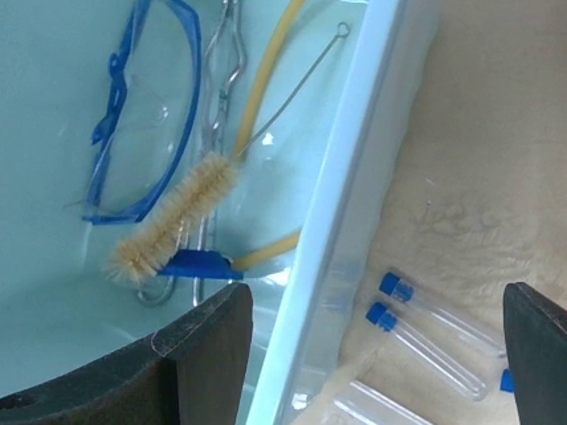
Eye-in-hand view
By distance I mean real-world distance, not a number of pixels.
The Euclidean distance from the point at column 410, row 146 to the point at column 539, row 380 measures 25 centimetres.
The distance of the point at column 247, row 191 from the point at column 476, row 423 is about 21 centimetres.
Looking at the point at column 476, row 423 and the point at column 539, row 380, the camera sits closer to the point at column 539, row 380.
